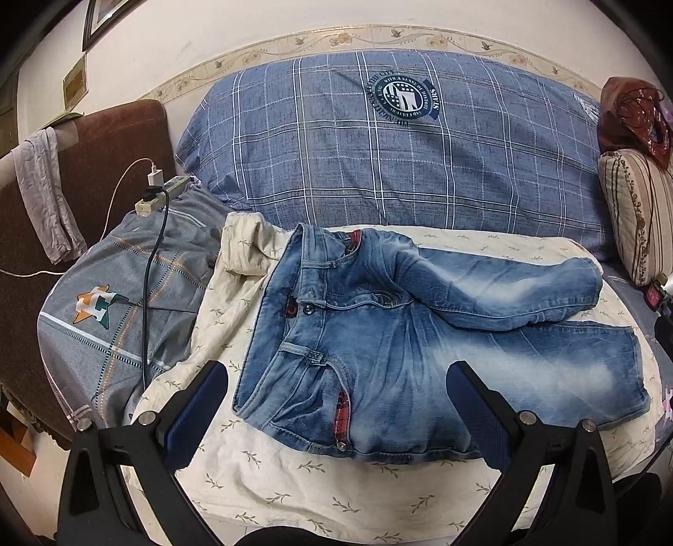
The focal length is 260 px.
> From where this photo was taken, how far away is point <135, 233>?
38.2 cm
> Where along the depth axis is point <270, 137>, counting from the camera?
49.1 cm
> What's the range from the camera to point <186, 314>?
34.9 cm
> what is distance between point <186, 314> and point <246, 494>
27.4 cm
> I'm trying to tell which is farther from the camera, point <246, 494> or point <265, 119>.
point <265, 119>
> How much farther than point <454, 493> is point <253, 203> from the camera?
36.7 cm
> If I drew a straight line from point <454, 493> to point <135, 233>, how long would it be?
62.4 cm
